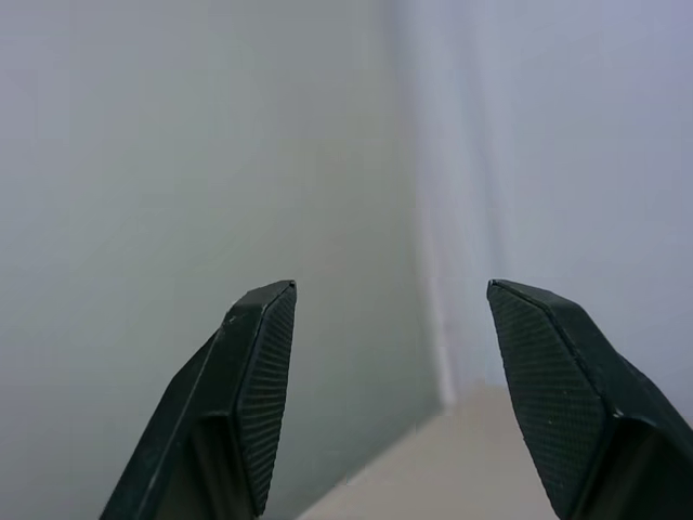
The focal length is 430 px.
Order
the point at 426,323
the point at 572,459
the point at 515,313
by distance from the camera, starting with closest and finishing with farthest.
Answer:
1. the point at 572,459
2. the point at 515,313
3. the point at 426,323

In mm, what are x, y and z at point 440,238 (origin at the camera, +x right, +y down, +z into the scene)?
(171, -42, 783)

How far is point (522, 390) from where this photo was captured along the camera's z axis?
0.084 meters

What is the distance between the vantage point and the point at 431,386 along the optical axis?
81.6 cm

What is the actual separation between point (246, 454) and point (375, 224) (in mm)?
690

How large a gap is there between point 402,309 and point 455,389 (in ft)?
0.700

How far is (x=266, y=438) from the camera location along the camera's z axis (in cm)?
7.3

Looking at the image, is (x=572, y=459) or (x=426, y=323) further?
(x=426, y=323)

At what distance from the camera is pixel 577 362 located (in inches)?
2.60

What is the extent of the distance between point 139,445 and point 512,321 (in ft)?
0.239

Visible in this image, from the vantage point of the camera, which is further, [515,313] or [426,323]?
[426,323]

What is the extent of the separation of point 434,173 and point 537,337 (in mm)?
722

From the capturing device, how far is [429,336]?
2.651ft

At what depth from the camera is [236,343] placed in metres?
0.071

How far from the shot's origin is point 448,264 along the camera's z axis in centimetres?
78.6

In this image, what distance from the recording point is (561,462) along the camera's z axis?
6.9 centimetres

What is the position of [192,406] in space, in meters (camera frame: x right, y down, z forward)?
(-0.022, 0.021, 0.061)

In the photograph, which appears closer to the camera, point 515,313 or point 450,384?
point 515,313

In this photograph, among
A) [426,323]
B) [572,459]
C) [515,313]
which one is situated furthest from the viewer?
[426,323]

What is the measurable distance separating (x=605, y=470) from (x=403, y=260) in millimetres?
722

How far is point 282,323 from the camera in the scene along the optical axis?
8.6 cm

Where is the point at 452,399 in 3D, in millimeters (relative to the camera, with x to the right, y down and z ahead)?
(211, 275, 851)
